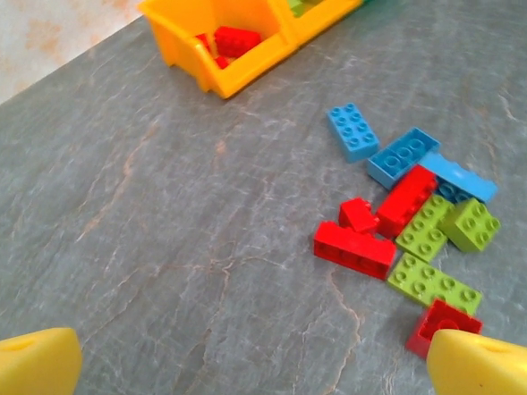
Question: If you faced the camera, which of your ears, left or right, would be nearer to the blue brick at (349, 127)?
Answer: left

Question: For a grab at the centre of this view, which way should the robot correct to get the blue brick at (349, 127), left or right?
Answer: right

